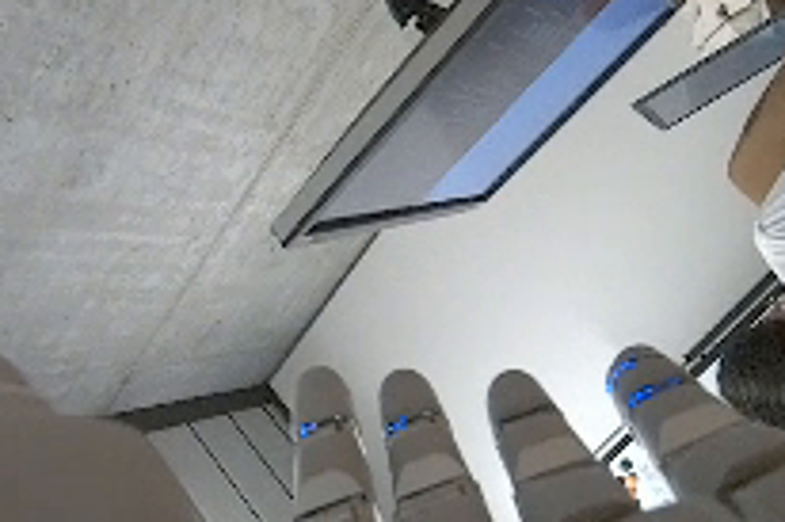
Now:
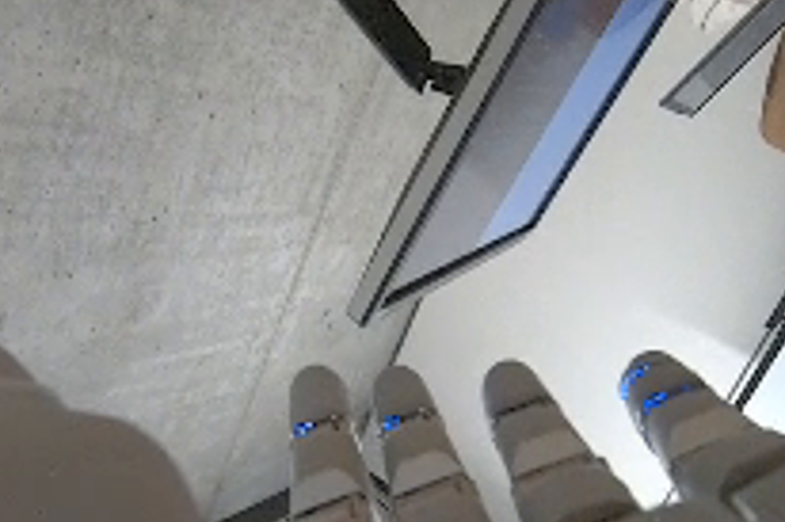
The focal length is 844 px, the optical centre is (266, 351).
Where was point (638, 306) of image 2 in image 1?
[574, 304]
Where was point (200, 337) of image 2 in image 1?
[137, 223]
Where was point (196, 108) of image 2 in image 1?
out of view
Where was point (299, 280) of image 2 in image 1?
[250, 193]
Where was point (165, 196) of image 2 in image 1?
[128, 66]
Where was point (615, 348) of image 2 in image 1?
[540, 343]
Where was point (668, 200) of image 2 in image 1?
[626, 212]
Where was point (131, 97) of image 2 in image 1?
out of view
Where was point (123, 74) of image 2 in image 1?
out of view
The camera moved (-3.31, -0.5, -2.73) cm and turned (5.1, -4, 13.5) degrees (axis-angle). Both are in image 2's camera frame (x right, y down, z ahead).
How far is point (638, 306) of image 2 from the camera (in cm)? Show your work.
Same point in image 1: (574, 304)
Lens distortion: small
Corrected for the turn = (574, 304) rotated by (-5.1, 4, -13.5) degrees = (629, 299)
Parallax in x = 629 - 638 = -9 px, too small to triangulate
Depth: about 226.8 cm
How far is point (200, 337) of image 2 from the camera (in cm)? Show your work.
Same point in image 1: (137, 223)
Lens distortion: small, but non-square pixels can throw off triangulation
Depth: about 180.8 cm
